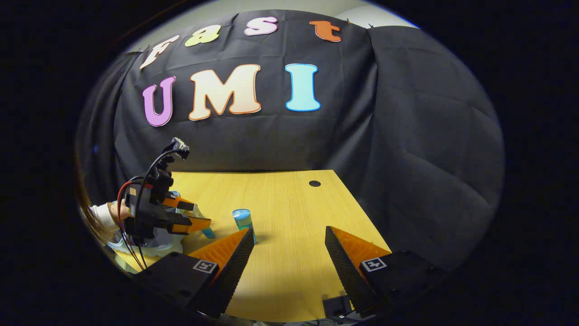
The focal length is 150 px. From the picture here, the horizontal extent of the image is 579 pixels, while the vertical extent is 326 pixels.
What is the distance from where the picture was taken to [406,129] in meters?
0.56

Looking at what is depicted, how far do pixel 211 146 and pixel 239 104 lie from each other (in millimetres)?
288

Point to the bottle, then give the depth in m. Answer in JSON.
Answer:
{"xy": [244, 222], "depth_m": 0.294}

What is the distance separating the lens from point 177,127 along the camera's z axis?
0.60m

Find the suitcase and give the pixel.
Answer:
(154, 242)

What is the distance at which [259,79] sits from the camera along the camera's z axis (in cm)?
59.1

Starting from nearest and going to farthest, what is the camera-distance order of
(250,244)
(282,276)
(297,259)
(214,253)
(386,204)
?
(214,253), (250,244), (282,276), (297,259), (386,204)

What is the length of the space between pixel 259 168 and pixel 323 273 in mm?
654

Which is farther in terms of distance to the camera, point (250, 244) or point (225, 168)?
point (225, 168)

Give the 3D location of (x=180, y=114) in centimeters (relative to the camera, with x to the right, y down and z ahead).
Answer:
(-58.7, -33.0, 57.1)

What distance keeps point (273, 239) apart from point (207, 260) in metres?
0.34

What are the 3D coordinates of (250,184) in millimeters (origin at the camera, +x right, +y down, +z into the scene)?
(-180, 86, 675)

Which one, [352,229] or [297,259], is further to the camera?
[352,229]

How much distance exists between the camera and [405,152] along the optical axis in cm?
58.2

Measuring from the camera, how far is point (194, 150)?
0.69m

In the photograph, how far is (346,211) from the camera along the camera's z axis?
0.48 m

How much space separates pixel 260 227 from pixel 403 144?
823 mm

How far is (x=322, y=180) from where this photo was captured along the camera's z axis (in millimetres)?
716

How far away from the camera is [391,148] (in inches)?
26.82
